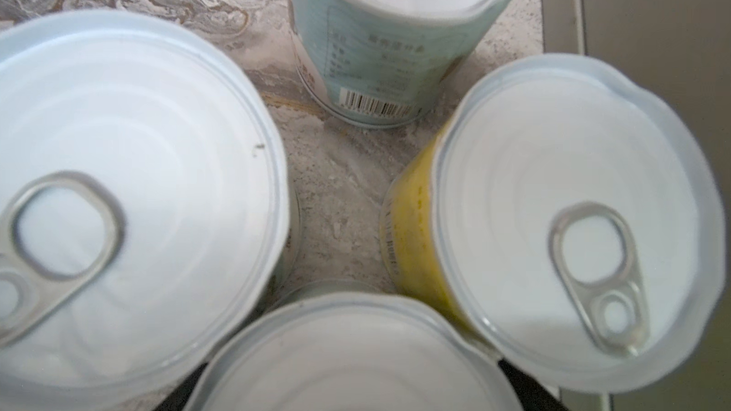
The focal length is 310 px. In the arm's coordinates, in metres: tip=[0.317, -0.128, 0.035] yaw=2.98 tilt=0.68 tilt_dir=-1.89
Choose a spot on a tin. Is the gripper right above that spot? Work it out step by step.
Tin: pixel (552, 218)
Going straight down, the gripper lands at: (354, 380)
Offset right in the picture ≈ 0.045 m
Offset up in the picture ≈ 0.042 m
Picture right, in the arm's axes = (cos(yaw), sin(yaw)) = (cos(2.98), sin(2.98)) = (-0.987, 0.161)
Picture up, in the arm's axes = (-sin(yaw), cos(yaw)) = (-0.161, -0.987)
Move = offset right · picture right + offset up · picture up = 0.045 · (-0.987, 0.161) + 0.042 · (-0.161, -0.987) = (-0.051, -0.034) m
Goal = tip + move = (0.317, -0.128) + (-0.051, -0.034) = (0.266, -0.162) m
Distance to move = √((-0.051)² + (-0.034)²) = 0.061 m
Lined up (within 0.02 m)? 0.061 ≥ 0.02, so no
